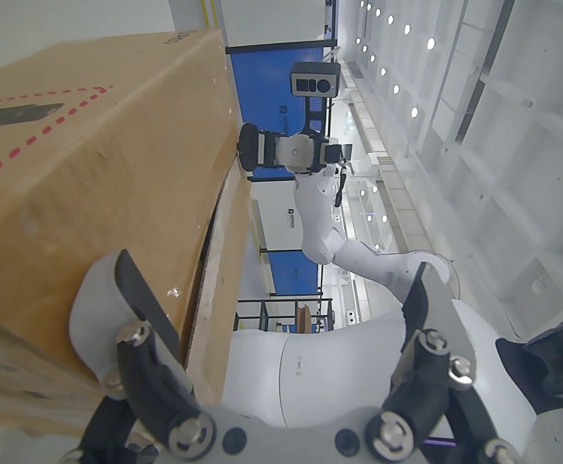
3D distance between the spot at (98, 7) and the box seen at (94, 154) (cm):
36.1
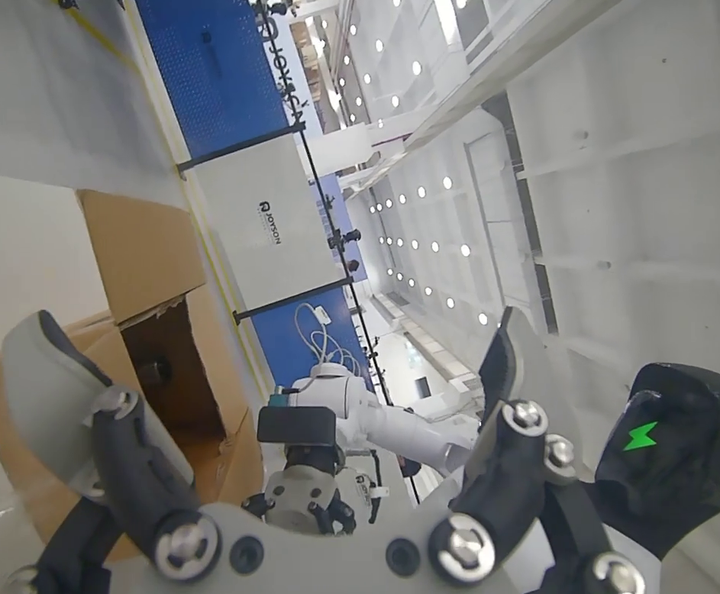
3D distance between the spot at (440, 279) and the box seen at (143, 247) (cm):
754.9
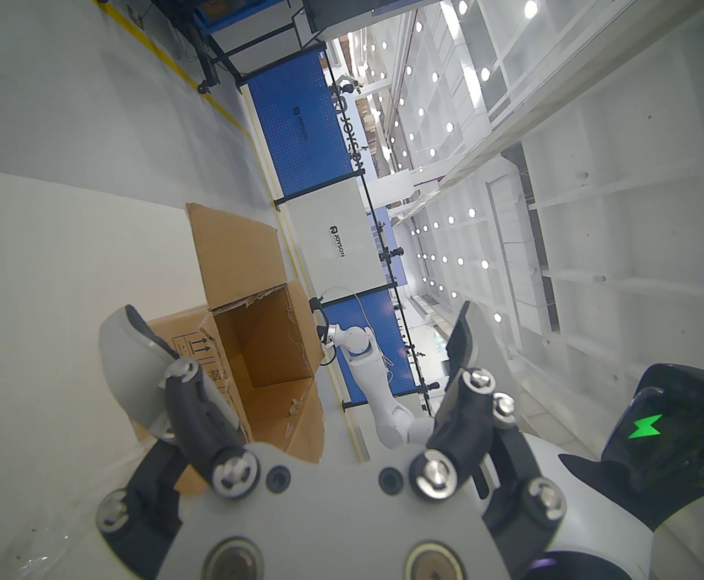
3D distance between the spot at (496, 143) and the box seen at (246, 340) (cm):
553.4
